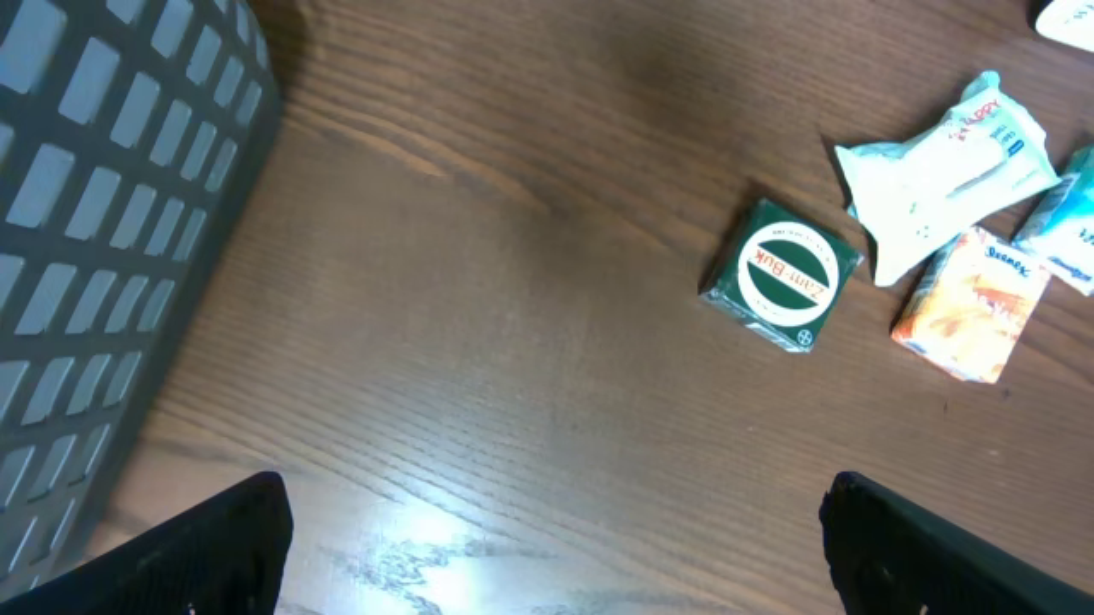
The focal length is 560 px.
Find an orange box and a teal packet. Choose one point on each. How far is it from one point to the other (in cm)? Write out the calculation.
Orange box: at (971, 304), depth ≈ 29.7 cm
Teal packet: at (937, 168), depth ≈ 30.0 cm
Difference in the image plane ≈ 7.7 cm
Depth difference = 30.0 − 29.7 = 0.3 cm
Straight-line distance = √(difference in the image plane² + depth difference²) = √(7.7² + 0.3²) = 7.7 cm
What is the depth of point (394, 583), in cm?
30.0
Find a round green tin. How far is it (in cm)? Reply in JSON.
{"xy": [783, 275], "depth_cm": 29.6}
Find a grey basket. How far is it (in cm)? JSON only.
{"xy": [103, 222], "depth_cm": 19.8}
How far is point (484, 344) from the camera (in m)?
0.312
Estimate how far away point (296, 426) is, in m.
0.304
